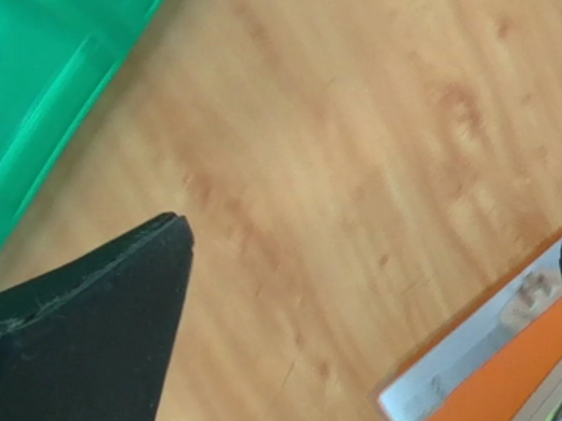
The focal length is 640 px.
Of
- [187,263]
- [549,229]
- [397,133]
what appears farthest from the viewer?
[549,229]

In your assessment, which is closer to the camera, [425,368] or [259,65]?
[259,65]

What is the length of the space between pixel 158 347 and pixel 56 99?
23.1 centimetres

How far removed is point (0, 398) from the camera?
84 mm

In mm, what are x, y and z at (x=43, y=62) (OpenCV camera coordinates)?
(-127, -81, 363)

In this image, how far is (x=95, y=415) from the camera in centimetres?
10.9

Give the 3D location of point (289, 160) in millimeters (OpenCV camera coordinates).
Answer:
(6, -33, 415)

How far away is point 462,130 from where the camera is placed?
17.73 inches

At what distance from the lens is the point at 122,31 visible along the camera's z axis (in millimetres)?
344

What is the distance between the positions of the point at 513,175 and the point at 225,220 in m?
0.22

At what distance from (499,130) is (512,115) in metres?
0.02

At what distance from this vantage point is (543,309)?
0.43 m

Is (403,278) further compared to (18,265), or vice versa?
(403,278)

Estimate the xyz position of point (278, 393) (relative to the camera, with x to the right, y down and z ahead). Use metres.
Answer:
(0.001, 0.119, 0.431)

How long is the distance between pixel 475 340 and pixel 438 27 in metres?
0.23

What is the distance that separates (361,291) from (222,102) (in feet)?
0.52

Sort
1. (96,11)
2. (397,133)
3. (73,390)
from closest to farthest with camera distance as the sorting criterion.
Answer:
(73,390) < (96,11) < (397,133)

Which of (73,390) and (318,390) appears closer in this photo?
(73,390)

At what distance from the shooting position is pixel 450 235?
45.7 centimetres

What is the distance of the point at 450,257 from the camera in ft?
1.51

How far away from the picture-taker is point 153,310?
0.13 meters

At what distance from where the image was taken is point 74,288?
106 millimetres

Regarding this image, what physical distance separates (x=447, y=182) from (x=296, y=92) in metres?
0.13
